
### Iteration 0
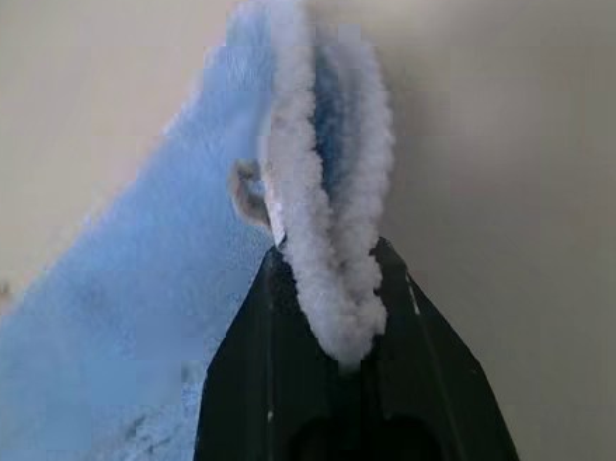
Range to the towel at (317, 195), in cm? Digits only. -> 7.5
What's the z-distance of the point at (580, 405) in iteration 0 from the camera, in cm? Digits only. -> 8.9

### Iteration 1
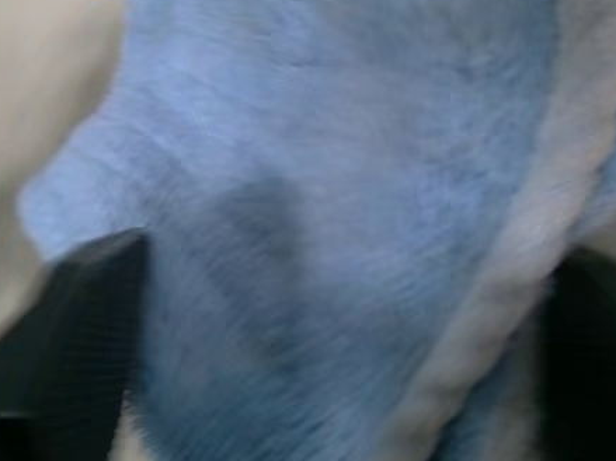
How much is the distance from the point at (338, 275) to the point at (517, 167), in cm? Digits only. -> 3.0
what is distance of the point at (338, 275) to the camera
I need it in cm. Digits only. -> 8.6
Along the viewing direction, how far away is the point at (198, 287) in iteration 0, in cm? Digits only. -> 12.1
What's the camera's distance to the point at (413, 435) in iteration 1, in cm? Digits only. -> 7.4
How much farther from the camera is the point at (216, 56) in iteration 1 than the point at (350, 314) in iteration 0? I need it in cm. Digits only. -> 5.1
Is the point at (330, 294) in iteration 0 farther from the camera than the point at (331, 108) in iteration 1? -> nope
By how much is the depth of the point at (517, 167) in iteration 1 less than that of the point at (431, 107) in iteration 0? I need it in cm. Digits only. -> 3.4
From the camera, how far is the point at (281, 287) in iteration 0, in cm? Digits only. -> 7.0
